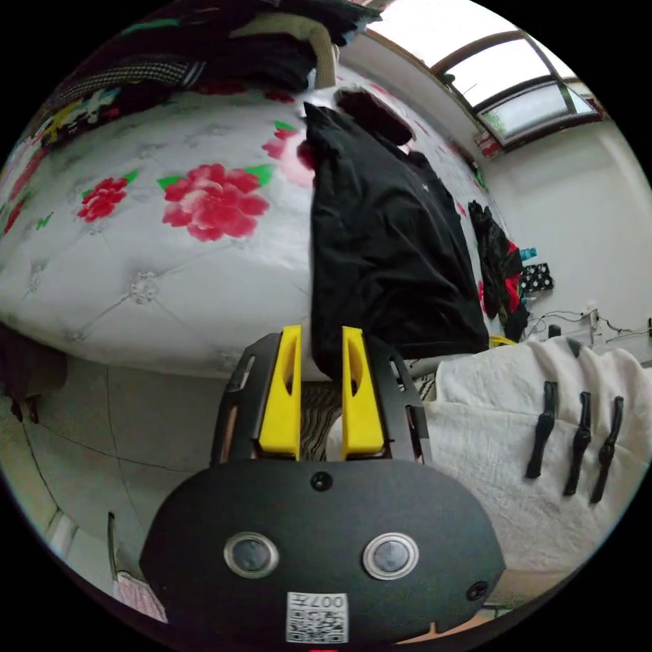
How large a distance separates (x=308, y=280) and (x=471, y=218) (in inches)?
41.12

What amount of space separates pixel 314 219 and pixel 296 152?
17.8 centimetres

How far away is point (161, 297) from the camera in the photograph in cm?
18.1

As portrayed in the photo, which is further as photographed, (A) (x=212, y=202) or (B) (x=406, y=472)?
(A) (x=212, y=202)

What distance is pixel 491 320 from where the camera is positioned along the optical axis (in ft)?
2.074

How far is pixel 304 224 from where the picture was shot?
28.4 cm

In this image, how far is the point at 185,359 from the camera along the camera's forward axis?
0.637ft

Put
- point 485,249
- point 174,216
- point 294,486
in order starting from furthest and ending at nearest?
point 485,249, point 174,216, point 294,486

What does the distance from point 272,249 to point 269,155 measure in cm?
21.2

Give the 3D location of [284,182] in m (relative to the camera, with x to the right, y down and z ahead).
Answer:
(-0.070, -0.243, 0.280)

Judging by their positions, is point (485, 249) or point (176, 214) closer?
point (176, 214)

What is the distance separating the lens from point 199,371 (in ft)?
0.675

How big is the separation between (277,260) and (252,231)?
5.6cm

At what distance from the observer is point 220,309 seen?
0.691 feet

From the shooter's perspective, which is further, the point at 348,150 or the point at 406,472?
the point at 348,150

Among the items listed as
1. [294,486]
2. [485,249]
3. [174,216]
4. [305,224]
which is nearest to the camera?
[294,486]

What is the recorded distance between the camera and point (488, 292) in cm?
61.5

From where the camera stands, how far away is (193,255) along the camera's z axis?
20.2 cm

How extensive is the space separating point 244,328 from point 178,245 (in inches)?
5.45

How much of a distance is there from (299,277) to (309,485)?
0.246m

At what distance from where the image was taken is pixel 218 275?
213 millimetres

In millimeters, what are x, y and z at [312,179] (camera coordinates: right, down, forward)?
(-25, -271, 308)

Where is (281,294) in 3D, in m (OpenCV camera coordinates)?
(-0.056, -0.040, 0.247)
